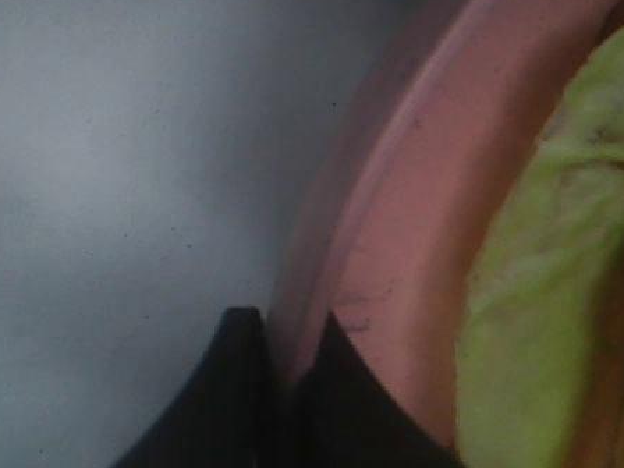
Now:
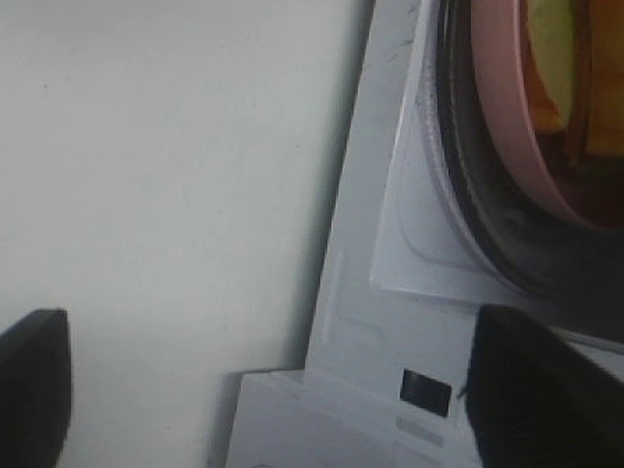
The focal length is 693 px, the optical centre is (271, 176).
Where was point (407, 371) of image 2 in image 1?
out of view
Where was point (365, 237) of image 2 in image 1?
out of view
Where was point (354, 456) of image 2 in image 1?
out of view
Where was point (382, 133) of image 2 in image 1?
hidden
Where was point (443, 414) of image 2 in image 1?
out of view
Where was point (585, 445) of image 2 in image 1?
on the gripper
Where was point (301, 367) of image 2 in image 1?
out of view
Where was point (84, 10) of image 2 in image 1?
out of view
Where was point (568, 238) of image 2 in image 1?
out of view
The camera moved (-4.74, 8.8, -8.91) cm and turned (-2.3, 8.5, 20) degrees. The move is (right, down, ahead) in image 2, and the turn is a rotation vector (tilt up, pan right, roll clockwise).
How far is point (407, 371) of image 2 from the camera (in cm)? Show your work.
Same point in image 1: out of view, so can't triangulate
Estimated depth ≈ 26.9 cm
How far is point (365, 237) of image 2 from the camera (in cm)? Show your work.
Same point in image 1: out of view, so can't triangulate
Estimated depth ≈ 29.7 cm
